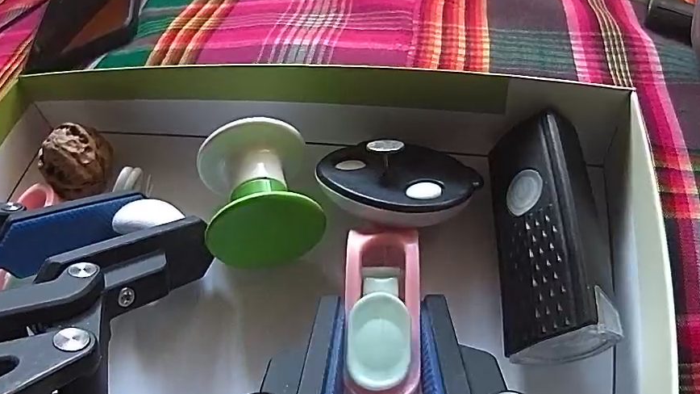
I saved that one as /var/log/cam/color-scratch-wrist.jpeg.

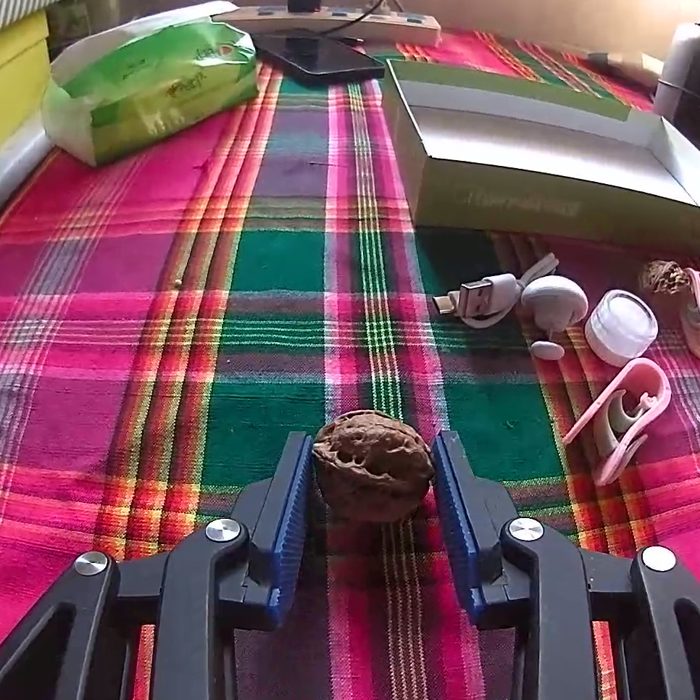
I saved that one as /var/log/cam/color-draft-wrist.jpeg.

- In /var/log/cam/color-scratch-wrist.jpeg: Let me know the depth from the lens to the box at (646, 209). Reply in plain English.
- Somewhere near 109 millimeters.
